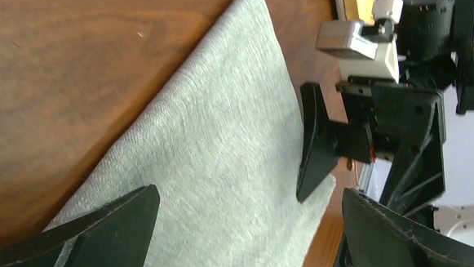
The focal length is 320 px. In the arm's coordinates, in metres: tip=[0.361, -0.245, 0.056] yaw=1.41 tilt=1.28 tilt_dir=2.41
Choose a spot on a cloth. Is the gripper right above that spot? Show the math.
Cloth: pixel (216, 139)
Spot straight below the gripper: (174, 190)
Offset right in the image ≈ 0.036 m
Offset up in the image ≈ 0.031 m
Image right, in the arm's axes = (cos(yaw), sin(yaw)) = (cos(1.41), sin(1.41)) = (0.160, 0.987)
Image up, in the arm's axes = (-sin(yaw), cos(yaw)) = (-0.987, 0.160)
Move = offset right × image right + offset up × image up = 0.036 × (0.160, 0.987) + 0.031 × (-0.987, 0.160) = (-0.025, 0.040) m
New position = tip + move = (0.361, -0.245) + (-0.025, 0.040) = (0.336, -0.205) m
Length of the move = √((-0.025)² + 0.040²) = 0.047 m
Lined up (within 0.02 m)? 0.047 ≥ 0.02, so no
